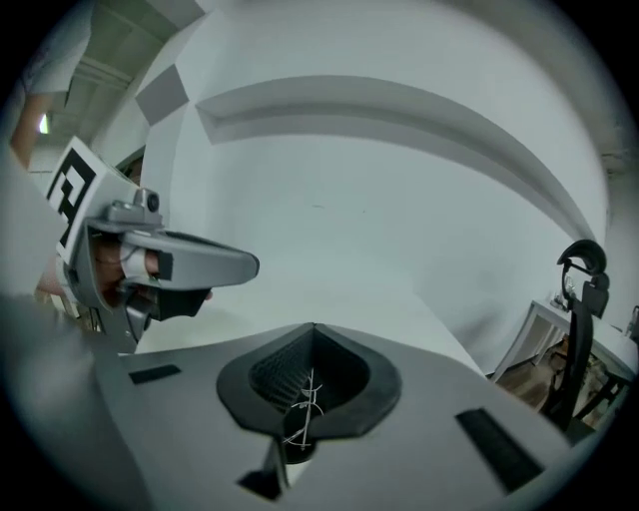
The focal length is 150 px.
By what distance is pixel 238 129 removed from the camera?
53.2cm

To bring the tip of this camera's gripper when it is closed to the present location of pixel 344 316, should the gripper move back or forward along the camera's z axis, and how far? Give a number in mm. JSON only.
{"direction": "forward", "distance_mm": 300}

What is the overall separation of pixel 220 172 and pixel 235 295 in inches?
22.89

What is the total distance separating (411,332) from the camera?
348 mm

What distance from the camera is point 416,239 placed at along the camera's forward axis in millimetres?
538

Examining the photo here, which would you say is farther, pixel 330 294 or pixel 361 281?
pixel 361 281

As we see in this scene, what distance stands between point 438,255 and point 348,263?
0.388m

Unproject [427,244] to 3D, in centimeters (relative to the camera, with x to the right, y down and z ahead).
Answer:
(43.9, -3.6, 53.5)

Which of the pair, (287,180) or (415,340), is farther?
(287,180)

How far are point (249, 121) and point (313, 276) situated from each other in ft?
2.512

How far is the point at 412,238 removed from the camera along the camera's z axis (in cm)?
54.0

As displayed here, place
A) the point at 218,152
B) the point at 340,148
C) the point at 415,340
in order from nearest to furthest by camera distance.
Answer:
the point at 415,340
the point at 340,148
the point at 218,152

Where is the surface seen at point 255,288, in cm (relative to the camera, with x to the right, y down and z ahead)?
(-22.3, 12.5, 49.1)

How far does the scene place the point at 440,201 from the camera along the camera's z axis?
48.8 centimetres

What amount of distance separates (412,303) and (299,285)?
0.421 m

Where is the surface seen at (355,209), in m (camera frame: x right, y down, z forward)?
(0.137, -0.166, 0.549)

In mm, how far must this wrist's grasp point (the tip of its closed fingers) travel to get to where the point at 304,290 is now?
421

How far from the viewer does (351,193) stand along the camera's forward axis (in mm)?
537

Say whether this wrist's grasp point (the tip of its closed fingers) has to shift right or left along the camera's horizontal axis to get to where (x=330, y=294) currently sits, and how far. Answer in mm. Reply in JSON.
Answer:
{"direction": "right", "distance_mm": 46}

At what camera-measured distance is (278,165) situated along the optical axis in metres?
0.550

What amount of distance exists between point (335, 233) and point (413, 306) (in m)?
0.394

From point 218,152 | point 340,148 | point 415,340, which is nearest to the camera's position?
point 415,340

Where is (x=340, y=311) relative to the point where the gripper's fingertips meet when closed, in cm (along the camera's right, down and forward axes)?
(7.0, 12.2, 32.0)

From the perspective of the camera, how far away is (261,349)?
2.70 inches

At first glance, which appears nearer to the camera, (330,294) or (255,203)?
(330,294)

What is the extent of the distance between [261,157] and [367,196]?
0.470 metres

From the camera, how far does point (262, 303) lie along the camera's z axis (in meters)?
0.423
